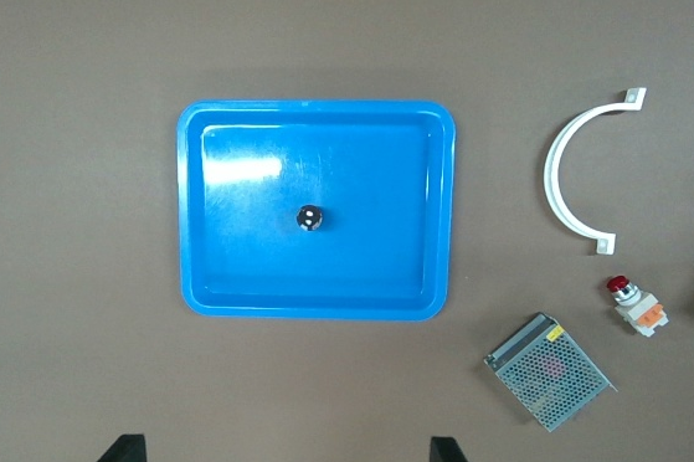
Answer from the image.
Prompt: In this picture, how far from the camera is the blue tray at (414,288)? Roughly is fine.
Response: 629mm

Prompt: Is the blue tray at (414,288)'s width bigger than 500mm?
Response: no

